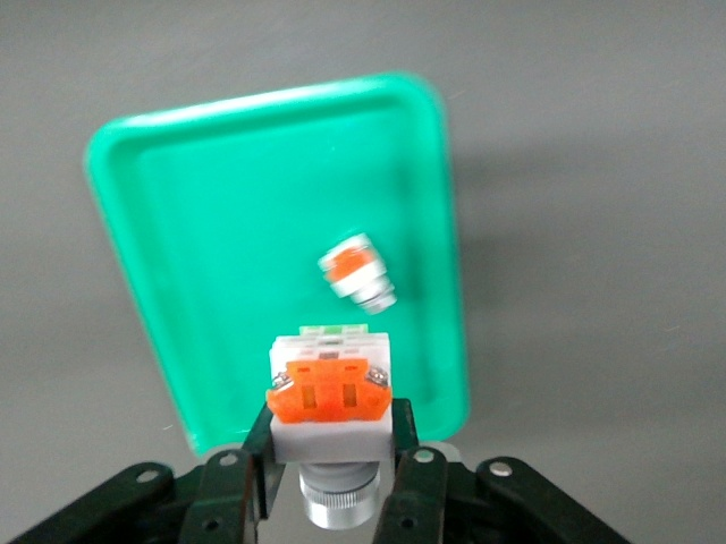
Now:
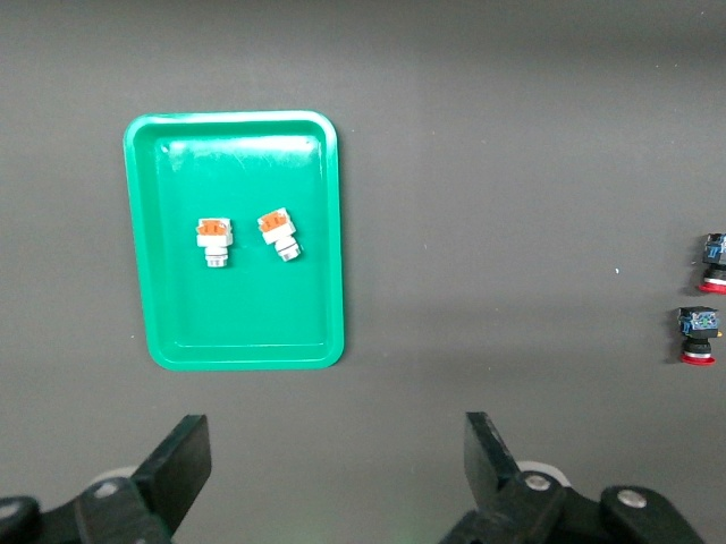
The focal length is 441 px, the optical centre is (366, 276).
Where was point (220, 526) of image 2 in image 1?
out of view
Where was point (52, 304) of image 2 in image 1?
[47, 401]
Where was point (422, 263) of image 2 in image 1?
[565, 282]
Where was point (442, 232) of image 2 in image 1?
[597, 236]
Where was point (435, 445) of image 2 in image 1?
[577, 496]
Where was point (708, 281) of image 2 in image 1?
out of view
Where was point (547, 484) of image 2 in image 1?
on the gripper
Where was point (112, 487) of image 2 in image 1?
on the gripper
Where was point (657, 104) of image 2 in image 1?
out of view
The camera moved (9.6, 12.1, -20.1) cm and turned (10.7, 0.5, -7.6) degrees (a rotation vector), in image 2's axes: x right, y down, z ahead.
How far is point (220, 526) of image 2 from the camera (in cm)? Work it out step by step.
Match in image 1: out of view, so can't triangulate
Depth ~ 67.5 cm
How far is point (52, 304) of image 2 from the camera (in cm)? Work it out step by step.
Match in image 1: (47, 401)
Lens distortion: small
Without the rotation = (47, 401) rotated by (-10.7, -0.5, 7.6) degrees = (0, 449)
Parallax in y = 449 - 304 = 145 px
Pixels from centre = 449 - 276 = 173 px
Depth = (focal length * move down - pixels from centre * move ahead) / parallax = (441 * 12.1 - 173 * (-20.1)) / 145 = (5336.1 - (-3477.3)) / 145 = 8813.4 / 145 = 60.8 cm
